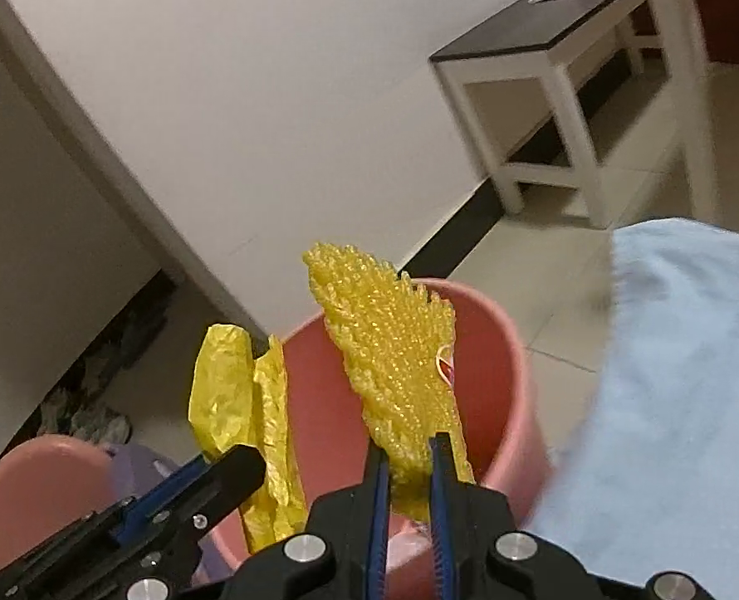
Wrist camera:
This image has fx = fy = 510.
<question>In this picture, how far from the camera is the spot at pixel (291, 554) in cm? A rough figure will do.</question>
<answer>roughly 7 cm</answer>
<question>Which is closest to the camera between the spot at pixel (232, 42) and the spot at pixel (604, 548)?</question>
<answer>the spot at pixel (604, 548)</answer>
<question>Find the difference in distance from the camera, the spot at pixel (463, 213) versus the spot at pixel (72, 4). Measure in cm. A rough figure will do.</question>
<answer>roughly 58 cm</answer>
